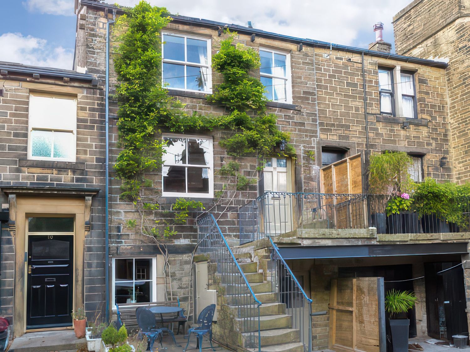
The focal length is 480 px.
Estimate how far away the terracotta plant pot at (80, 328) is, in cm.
938.3
